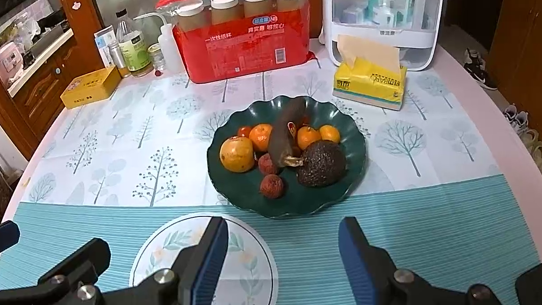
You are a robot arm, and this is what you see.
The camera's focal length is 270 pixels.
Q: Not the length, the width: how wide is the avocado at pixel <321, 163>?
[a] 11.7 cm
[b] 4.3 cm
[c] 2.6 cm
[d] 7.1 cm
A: [d] 7.1 cm
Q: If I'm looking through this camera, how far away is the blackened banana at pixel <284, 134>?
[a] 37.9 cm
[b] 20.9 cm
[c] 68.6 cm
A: [a] 37.9 cm
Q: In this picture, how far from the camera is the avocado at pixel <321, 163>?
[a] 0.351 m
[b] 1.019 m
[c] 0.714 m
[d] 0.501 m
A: [a] 0.351 m
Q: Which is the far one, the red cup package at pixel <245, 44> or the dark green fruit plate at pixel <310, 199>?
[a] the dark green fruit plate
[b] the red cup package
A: [b] the red cup package
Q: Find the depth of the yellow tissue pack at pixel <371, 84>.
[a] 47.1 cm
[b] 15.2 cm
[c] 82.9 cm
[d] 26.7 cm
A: [a] 47.1 cm
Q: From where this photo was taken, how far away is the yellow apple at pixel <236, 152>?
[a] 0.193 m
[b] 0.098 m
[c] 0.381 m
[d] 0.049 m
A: [c] 0.381 m
